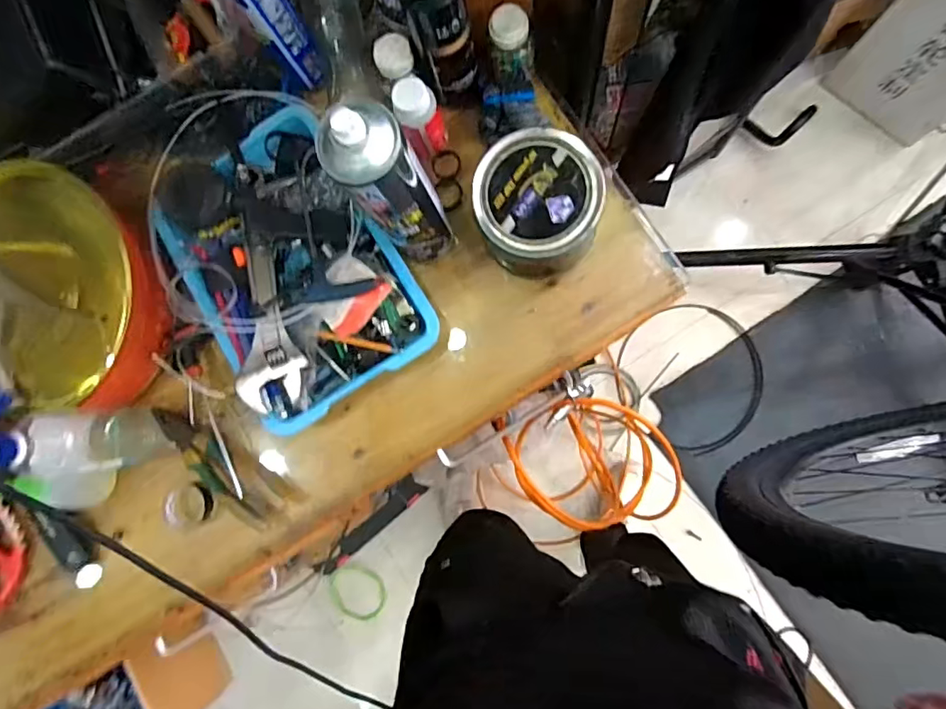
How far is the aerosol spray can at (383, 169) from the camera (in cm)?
48.4
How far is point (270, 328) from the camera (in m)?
0.580
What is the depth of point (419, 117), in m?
0.562
